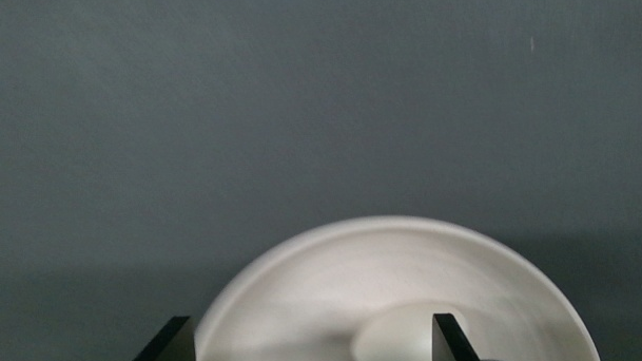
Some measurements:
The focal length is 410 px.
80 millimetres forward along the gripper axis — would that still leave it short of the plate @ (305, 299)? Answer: no
